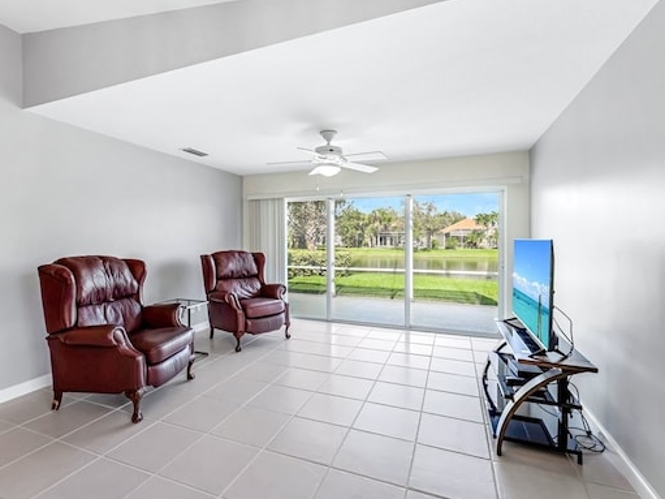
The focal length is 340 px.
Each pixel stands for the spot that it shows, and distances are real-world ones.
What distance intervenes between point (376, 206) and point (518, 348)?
130 inches

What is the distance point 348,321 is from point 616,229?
382cm

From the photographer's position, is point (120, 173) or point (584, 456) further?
point (120, 173)

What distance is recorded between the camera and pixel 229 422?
2.44 metres

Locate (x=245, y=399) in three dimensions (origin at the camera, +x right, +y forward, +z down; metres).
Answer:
(-0.74, 2.80, 1.24)

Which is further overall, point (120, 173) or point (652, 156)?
point (120, 173)

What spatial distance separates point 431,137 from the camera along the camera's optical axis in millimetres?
3818

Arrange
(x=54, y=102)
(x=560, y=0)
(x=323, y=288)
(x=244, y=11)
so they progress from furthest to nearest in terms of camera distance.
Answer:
1. (x=323, y=288)
2. (x=54, y=102)
3. (x=244, y=11)
4. (x=560, y=0)

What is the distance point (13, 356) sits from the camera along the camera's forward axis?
8.84 feet

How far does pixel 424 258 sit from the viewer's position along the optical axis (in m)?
5.16

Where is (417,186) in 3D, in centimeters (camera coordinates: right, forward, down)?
(119, 493, -90)

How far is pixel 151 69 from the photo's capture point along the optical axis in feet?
7.31

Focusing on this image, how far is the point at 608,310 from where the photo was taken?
2.29m

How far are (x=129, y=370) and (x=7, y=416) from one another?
1023 millimetres

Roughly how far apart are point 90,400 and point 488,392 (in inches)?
130

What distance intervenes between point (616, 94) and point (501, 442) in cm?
224

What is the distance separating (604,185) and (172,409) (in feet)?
11.3

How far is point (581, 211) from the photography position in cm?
272

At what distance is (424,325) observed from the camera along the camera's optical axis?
5.17 meters

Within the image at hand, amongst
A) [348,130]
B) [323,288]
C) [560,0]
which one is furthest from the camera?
[323,288]

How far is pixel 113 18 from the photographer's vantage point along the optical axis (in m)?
2.35

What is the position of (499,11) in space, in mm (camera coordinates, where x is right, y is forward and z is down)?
(809, 1694, -1169)

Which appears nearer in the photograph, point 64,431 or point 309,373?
point 64,431
